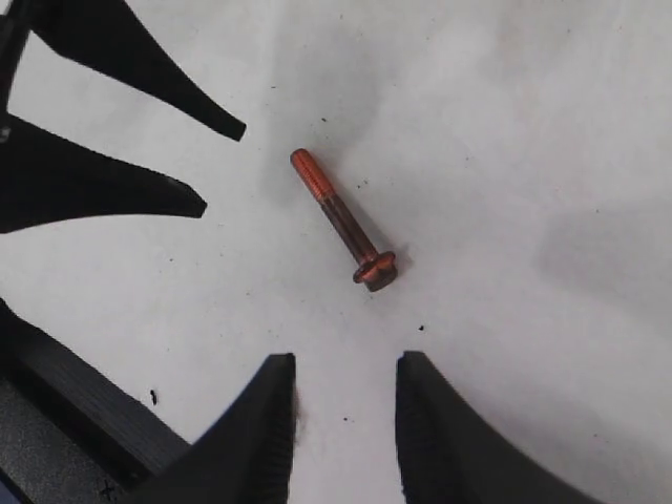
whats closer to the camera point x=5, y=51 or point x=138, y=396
Point x=5, y=51
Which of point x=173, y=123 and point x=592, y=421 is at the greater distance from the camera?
Point x=173, y=123
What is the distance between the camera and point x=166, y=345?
28.0 cm
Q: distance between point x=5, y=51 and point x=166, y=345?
19.7 cm
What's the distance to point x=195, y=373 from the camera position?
27.2 cm
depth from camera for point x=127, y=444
28.7 cm
